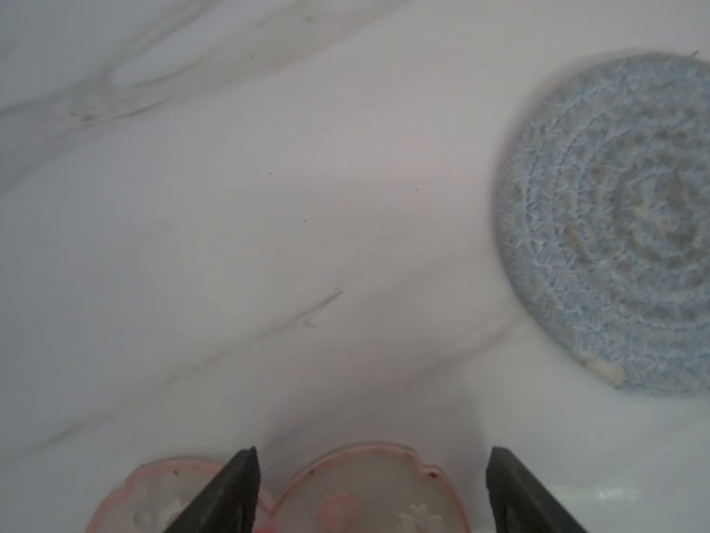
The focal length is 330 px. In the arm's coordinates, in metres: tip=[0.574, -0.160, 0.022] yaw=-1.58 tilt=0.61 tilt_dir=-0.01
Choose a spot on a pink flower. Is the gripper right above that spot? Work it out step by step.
Pink flower: at (367, 504)
Spot straight below the gripper: (375, 460)
Gap right in the image ≈ -0.002 m
Gap up in the image ≈ -0.012 m
Image right, in the arm's axes = (cos(yaw), sin(yaw)) = (cos(-1.58), sin(-1.58)) = (-0.009, -1.000)
Image up, in the arm's axes = (-sin(yaw), cos(yaw)) = (1.000, -0.009)
Move = gap right · image right + gap up · image up = -0.002 · (-0.009, -1.000) + (-0.012) · (1.000, -0.009) = (-0.012, 0.002) m
New position = tip + move = (0.574, -0.160) + (-0.012, 0.002) = (0.562, -0.158) m
Length of the move = √((-0.012)² + 0.002²) = 0.012 m
Lined up (within 0.02 m)? 0.012 < 0.02, so yes
